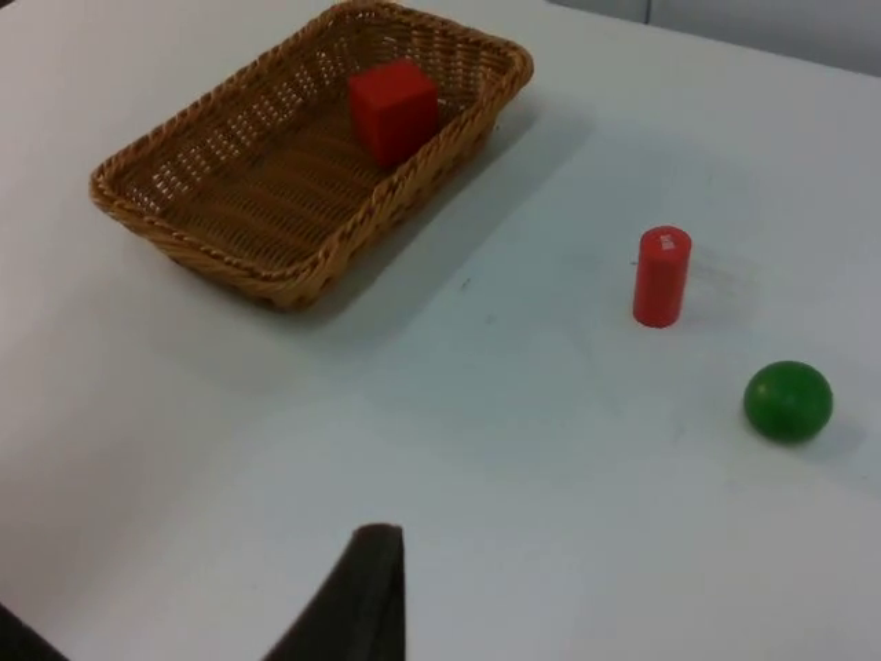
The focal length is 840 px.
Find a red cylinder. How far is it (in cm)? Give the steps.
Location: (665, 247)
Endpoints: (638, 273), (685, 279)
Span in the image = sqrt((685 - 638)**2 + (279 - 273)**2) = 47 px
Actual span ~ 2.8 cm
Depth = focal length * actual span / span in the image = 840 * 2.8 / 47 = 50.0 cm
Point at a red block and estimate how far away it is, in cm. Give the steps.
Location: (393, 97)
Endpoints: (354, 125), (437, 101)
Span in the image = sqrt((437 - 354)**2 + (125 - 101)**2) = 86 px
Actual span ~ 6.8 cm
Depth = focal length * actual span / span in the image = 840 * 6.8 / 86 = 66.4 cm
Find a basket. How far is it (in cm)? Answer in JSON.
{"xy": [255, 186], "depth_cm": 64.2}
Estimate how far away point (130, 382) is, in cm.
53.5
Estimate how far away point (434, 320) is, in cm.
54.9
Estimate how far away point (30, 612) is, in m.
0.435
